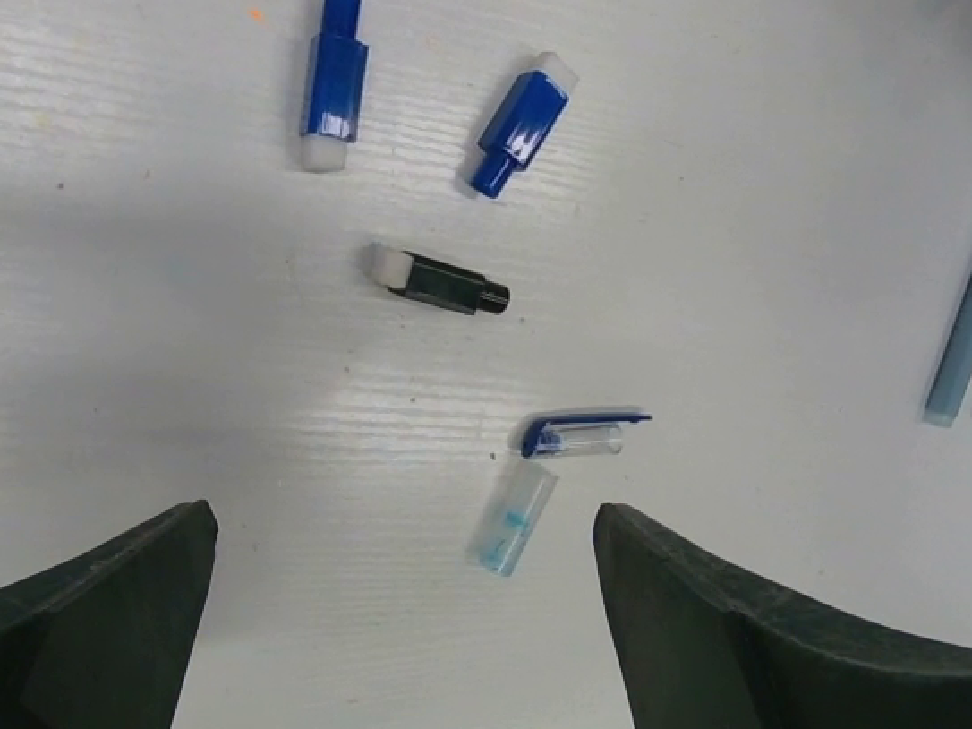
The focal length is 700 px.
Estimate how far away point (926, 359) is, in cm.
29.8
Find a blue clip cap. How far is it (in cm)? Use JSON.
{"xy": [536, 102], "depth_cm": 18.6}
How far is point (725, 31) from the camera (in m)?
0.21
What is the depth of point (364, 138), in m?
0.18
